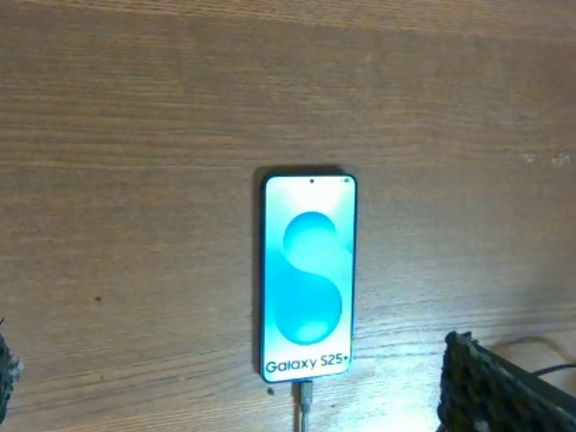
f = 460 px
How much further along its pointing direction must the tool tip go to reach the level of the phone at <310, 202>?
I'd say 23.1 centimeters.
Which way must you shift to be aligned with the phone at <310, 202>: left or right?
It's right for the phone at <310, 202>.
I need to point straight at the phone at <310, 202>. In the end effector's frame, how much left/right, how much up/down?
Move 5.6 centimeters right and 7.9 centimeters down.
